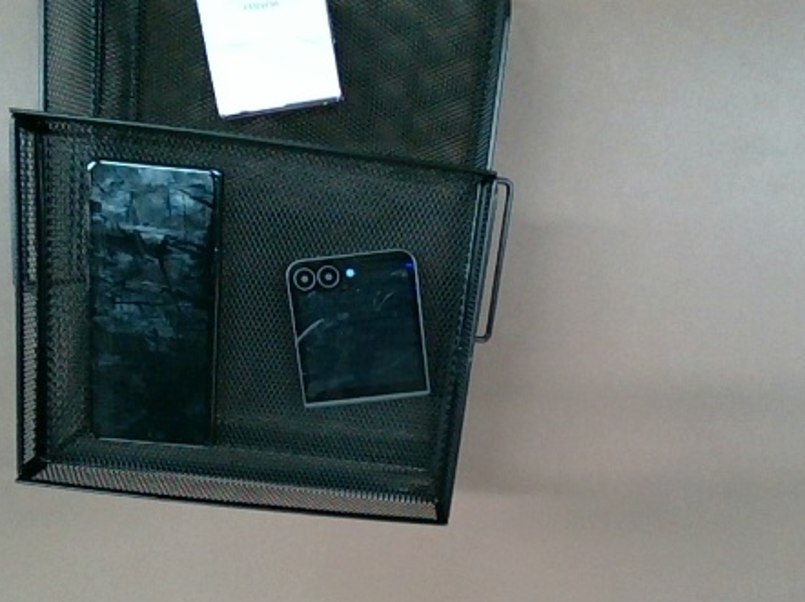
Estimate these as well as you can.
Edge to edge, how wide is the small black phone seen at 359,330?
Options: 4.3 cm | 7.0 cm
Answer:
7.0 cm
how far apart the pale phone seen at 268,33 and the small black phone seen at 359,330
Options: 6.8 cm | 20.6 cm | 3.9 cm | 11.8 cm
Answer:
20.6 cm
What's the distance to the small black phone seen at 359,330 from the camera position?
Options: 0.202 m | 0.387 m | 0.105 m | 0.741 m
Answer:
0.387 m
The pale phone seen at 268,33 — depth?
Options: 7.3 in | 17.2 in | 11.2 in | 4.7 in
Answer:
17.2 in
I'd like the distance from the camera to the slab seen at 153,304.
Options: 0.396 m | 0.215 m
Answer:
0.396 m
